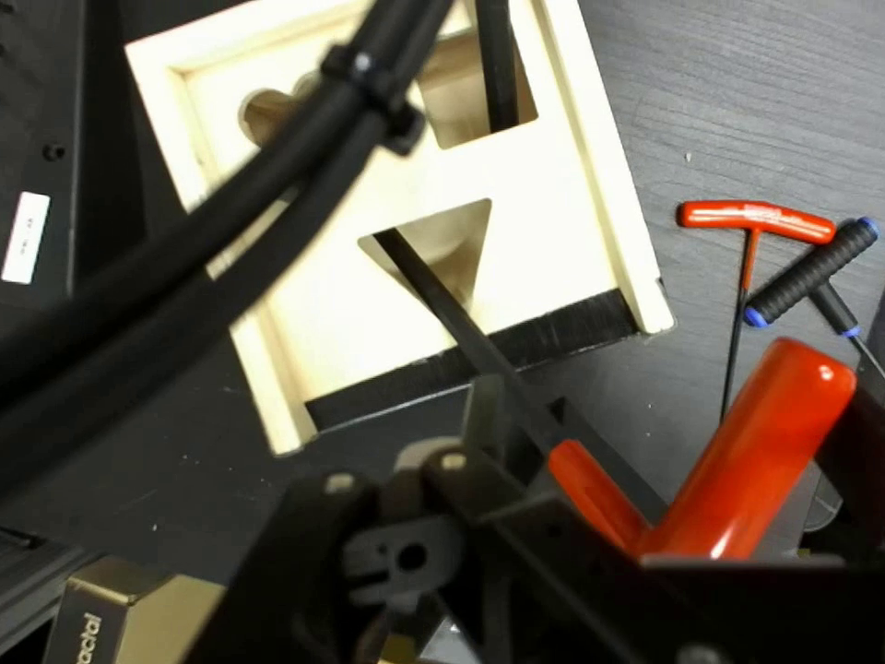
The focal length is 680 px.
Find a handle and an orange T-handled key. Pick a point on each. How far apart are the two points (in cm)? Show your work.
Handle: at (855, 236), depth ≈ 34.2 cm
Orange T-handled key: at (758, 218), depth ≈ 34.0 cm
Offset across the image ≈ 5.1 cm
Depth offset = 34.2 − 34.0 = 0.2 cm
Distance = √(offset across the image² + depth offset²) = √(5.1² + 0.2²) = 5.1 cm
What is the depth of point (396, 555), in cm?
11.4
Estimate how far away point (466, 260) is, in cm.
23.0
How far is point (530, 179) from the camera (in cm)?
22.0
